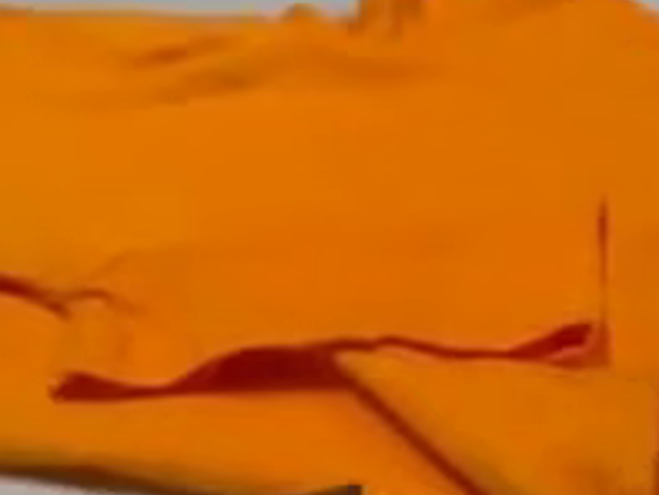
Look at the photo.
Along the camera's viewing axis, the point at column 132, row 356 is 0.341 m out.
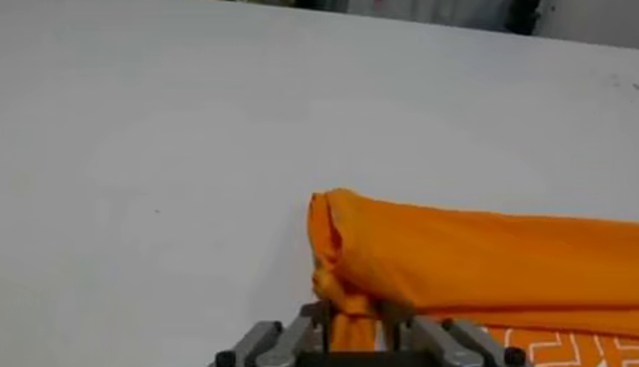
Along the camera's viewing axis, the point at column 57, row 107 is 0.349 m out.
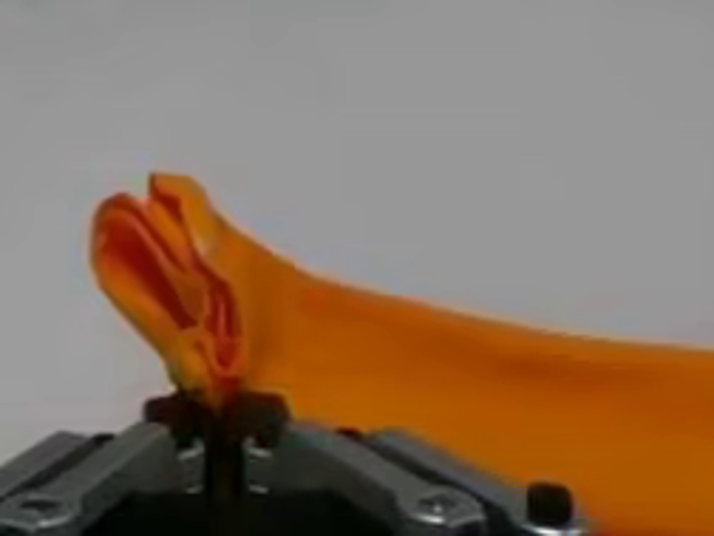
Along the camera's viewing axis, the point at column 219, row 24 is 0.564 m out.
